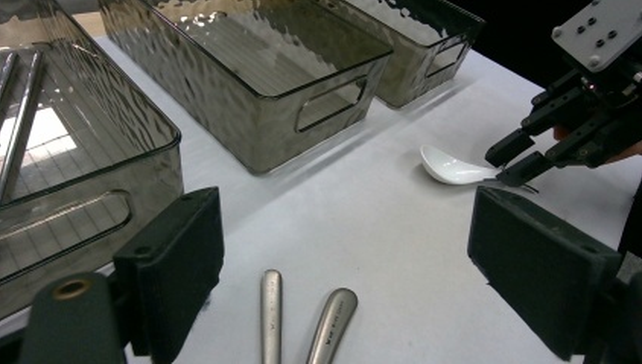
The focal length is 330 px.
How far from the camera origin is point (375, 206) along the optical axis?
27.1 centimetres

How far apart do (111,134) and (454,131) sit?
33.2 centimetres

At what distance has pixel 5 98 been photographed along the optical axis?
261mm

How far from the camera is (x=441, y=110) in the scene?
0.391 m

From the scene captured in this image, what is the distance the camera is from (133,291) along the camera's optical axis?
0.208 feet

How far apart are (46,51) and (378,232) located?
0.345 m

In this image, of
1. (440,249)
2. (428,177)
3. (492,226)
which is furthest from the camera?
(428,177)

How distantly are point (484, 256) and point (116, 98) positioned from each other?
243mm

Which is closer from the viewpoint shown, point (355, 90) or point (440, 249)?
point (440, 249)

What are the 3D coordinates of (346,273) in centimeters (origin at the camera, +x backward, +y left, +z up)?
(-22.6, -1.7, -6.2)

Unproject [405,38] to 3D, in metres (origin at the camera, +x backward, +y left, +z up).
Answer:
(-0.320, -0.082, 0.139)

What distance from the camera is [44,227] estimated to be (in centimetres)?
20.0

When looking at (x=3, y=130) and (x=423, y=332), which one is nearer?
(x=423, y=332)

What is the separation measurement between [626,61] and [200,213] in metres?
0.293

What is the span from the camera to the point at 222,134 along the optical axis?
266 millimetres

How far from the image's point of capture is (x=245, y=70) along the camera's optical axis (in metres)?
0.355

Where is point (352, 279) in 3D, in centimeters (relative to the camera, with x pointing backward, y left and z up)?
(-22.4, -2.1, -6.6)

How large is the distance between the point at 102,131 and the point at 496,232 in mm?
283

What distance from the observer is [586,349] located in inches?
2.62

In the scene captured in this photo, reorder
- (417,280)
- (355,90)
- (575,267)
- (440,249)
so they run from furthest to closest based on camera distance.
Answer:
(355,90) → (440,249) → (417,280) → (575,267)

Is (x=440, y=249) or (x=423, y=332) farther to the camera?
(x=440, y=249)

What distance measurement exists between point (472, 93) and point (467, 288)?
11.55 inches

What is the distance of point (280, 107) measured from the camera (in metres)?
0.220
